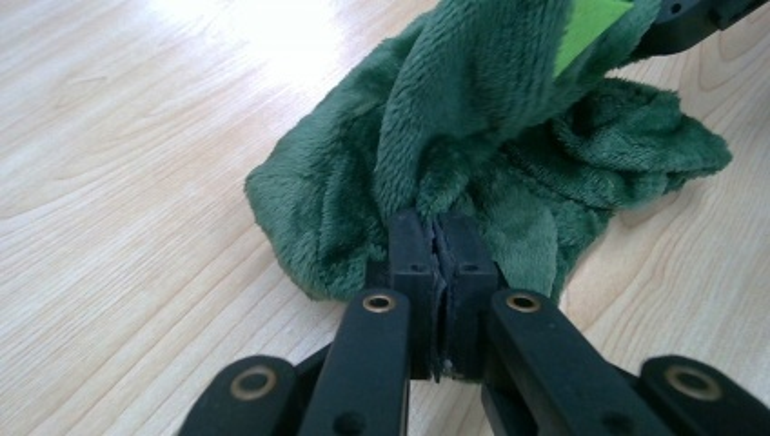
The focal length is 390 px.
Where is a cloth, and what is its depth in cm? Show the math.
Location: (451, 128)
Endpoints: (309, 295), (642, 34)
Span in the image = sqrt((642 - 309)^2 + (295 - 34)^2) = 423 px
Actual span: about 12.9 cm
Distance from the camera = focal length * actual span / span in the image = 390 * 12.9 / 423 = 11.9 cm
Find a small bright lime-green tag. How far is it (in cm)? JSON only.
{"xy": [582, 37], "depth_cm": 11.4}
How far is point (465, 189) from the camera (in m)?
0.134
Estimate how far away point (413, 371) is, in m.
0.080
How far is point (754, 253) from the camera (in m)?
0.153
